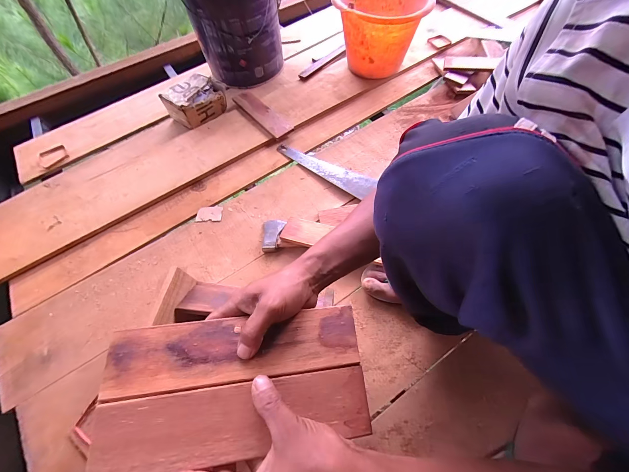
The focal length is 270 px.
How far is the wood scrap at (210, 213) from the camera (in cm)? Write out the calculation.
Edge pixels: (196, 214), (222, 214)
True span ≈ 6.8 cm
Span in pixels = 222 - 196 = 26 px
Distance from the camera = focal length · true span / span in pixels = 270 · 6.8 / 26 = 70.6 cm
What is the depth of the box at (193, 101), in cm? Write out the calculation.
Edge pixels: (170, 116), (224, 85)
True span ≈ 19.5 cm
Span in pixels = √((224 - 170)² + (116 - 85)²) = 62 px
Distance from the camera = focal length · true span / span in pixels = 270 · 19.5 / 62 = 84.9 cm
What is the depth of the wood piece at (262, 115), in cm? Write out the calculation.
Edge pixels: (237, 94), (286, 134)
True span ≈ 20.2 cm
Span in pixels = √((286 - 237)² + (134 - 94)²) = 63 px
Distance from the camera = focal length · true span / span in pixels = 270 · 20.2 / 63 = 86.6 cm
